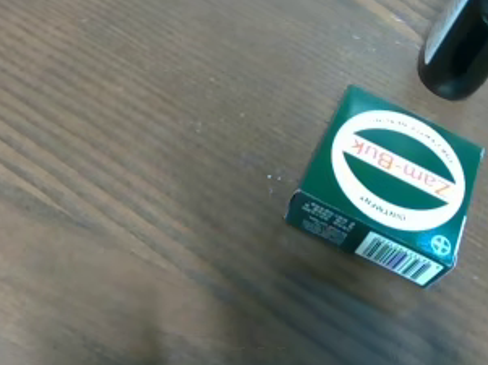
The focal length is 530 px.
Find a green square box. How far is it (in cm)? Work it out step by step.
Pixel: (391, 185)
Opposite edges: (314, 151), (464, 221)
Span in the image = √((464 − 314)² + (221 − 151)²) = 166 px
Physical span ≈ 6.3 cm
Depth = focal length × physical span ÷ span in the image = 530 × 6.3 ÷ 166 = 20.1 cm
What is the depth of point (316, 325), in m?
0.196
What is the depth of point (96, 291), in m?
0.184
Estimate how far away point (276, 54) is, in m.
0.257
